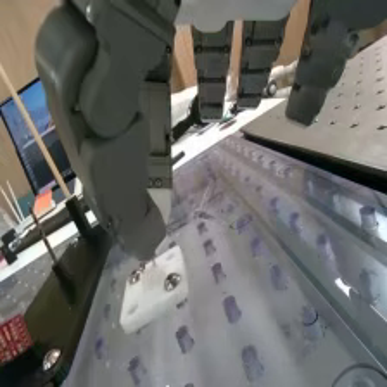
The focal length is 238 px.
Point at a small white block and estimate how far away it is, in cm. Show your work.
Pixel: (143, 303)
Edge pixels: (121, 310), (184, 269)
Apparent span = sqrt((184 - 121)^2 + (310 - 269)^2) = 75 px
Actual span: about 4.0 cm
Depth = focal length * actual span / apparent span = 238 * 4.0 / 75 = 12.7 cm
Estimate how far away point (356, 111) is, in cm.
20.8
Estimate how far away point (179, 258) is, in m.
0.148
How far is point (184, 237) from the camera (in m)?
0.184
